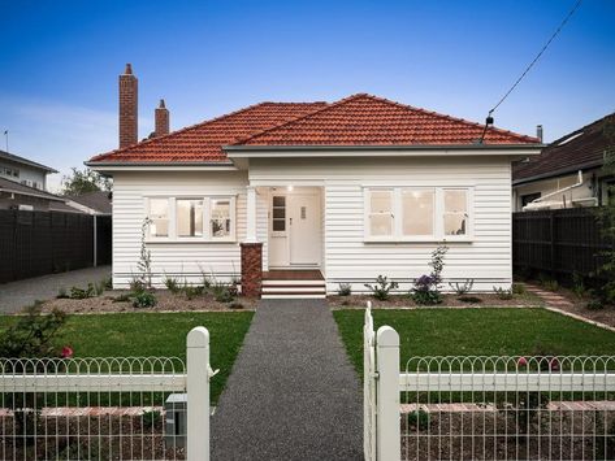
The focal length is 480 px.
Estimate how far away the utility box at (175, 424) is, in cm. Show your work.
Edges: (175, 393), (175, 447)
True size ~ 38.2 cm
Size in the image = 447 - 393 = 54 px
Depth = focal length * true size / size in the image = 480 * 38.2 / 54 = 339.6 cm
